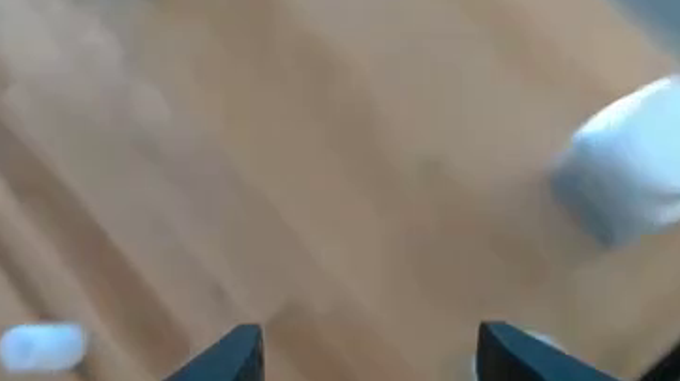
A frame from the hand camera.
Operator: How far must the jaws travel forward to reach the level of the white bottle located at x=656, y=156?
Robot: Around 107 mm to go.
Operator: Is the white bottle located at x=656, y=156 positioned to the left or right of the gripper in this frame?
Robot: I'd say right.
